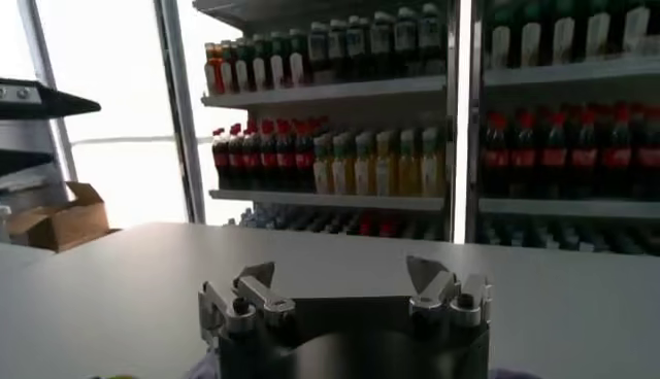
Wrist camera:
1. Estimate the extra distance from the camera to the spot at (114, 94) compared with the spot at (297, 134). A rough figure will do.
40 in
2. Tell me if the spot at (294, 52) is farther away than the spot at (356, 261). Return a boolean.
true
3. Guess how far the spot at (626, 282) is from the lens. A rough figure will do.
16 in
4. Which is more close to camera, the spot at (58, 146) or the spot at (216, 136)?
the spot at (216, 136)
